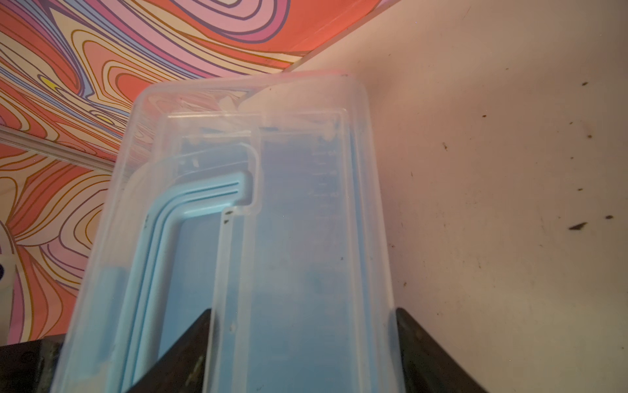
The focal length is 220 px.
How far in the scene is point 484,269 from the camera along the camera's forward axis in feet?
0.487

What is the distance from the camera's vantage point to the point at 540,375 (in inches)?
4.86

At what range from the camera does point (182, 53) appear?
373 millimetres

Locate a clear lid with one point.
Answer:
(298, 238)

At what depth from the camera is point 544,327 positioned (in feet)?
0.416

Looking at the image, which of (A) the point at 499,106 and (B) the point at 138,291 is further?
(A) the point at 499,106

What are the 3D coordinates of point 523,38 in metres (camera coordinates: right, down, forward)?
(0.172, -0.114, 0.170)

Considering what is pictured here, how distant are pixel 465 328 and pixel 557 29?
0.210 metres

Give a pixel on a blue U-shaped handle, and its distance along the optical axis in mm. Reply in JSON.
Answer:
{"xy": [190, 200], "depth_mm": 109}

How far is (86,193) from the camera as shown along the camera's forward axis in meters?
0.717

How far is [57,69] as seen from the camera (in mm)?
418

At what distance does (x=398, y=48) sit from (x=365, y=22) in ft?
0.247

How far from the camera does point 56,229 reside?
651 millimetres

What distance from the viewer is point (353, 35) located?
0.920ft

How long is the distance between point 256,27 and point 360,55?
0.558ft

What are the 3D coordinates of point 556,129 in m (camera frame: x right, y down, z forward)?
(0.169, -0.042, 0.145)

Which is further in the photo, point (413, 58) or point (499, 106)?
point (413, 58)

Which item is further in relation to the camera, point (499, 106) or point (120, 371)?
point (499, 106)

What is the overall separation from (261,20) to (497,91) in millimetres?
303
